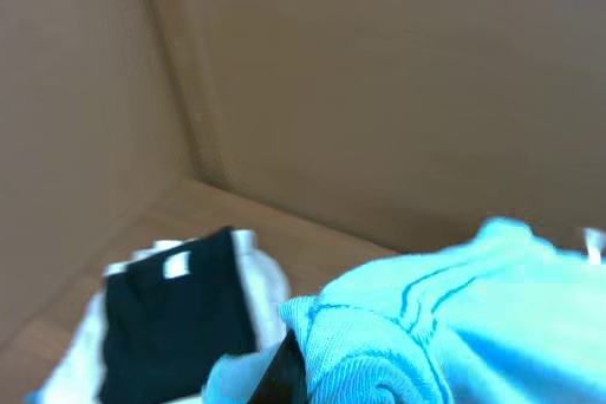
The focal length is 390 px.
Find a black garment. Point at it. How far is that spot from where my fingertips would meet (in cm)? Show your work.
Where the fingertips would meet: at (313, 349), depth ≈ 9.5 cm
Black garment: at (178, 320), depth ≈ 48.9 cm
Ahead = object depth − fingertip depth = 48.9 − 9.5 = 39.4 cm
Right of the fingertips ≈ -17.6 cm
Down from the fingertips ≈ 10.4 cm
Distance = √(ahead² + right² + down²) = √(39.4² + (-17.6)² + 10.4²) = 44.4 cm
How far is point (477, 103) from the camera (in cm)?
46.0
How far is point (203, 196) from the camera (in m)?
0.805
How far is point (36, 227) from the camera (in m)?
0.562
